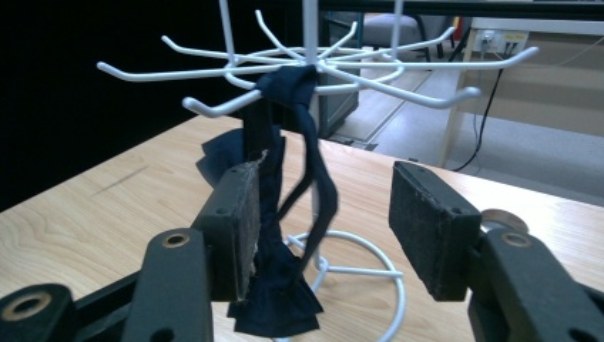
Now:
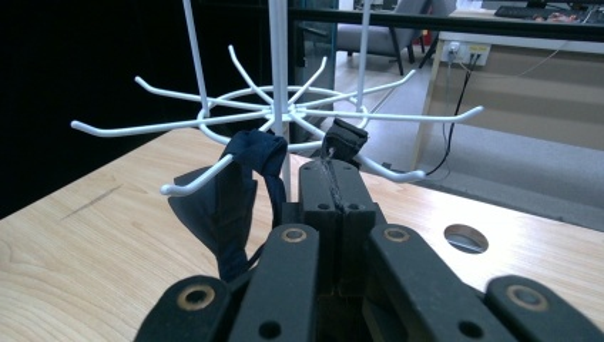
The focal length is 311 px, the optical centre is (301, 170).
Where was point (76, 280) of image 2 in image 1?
[104, 251]
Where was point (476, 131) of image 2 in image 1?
[510, 127]
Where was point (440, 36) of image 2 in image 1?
[473, 24]
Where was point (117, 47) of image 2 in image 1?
[147, 40]
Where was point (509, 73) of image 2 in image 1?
[548, 62]
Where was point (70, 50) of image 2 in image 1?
[104, 43]
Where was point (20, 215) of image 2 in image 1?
[55, 191]
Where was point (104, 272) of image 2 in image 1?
[131, 245]
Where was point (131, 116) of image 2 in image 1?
[160, 108]
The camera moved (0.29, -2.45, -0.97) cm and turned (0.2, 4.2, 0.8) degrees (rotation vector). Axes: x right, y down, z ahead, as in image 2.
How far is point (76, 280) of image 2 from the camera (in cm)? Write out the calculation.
Match in image 1: (104, 251)
Lens distortion: small
Without the rotation = (104, 251) rotated by (-0.2, -4.2, -0.8) degrees = (71, 259)
Parallax in y = 259 - 280 = -21 px
Pixels from centre = 259 - 170 = 89 px
Depth = (focal length * move down - pixels from centre * move ahead) / parallax = (311 * (-2.45) - 89 * (-0.97)) / (-21) = (-761.95 - (-86.33)) / (-21) = -675.62 / (-21) = 32.2 cm
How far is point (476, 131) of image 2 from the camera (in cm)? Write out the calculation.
Match in image 1: (510, 127)
Lens distortion: small
Without the rotation = (510, 127) rotated by (-0.2, -4.2, -0.8) degrees = (478, 127)
Parallax in y = 127 - 131 = -4 px, too small to triangulate
Depth by eye: about 205.0 cm
